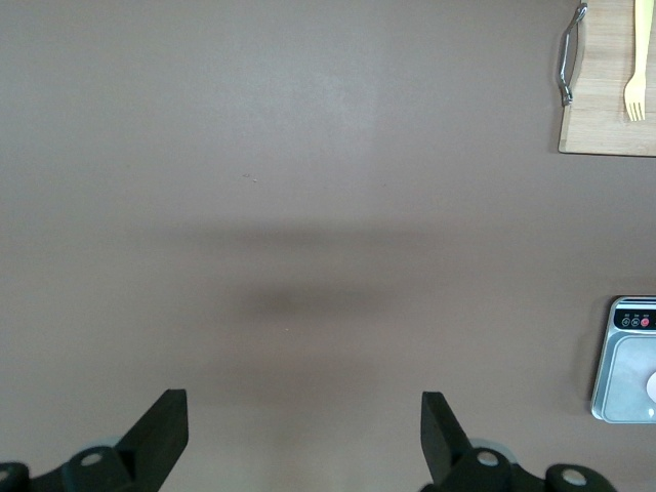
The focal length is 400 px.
- Guess how far the point at x=344, y=381 is from the lens. [cm]
= 59.7
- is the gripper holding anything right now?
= no, it's empty
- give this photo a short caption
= robot gripper over a mostly bare grey surface
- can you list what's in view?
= wooden board with a metal handle, pale yellow fork, silver digital scale, black gripper fingers
- What depth does the camera see the scale seen at x=627, y=361 at (cm)?
= 57.8
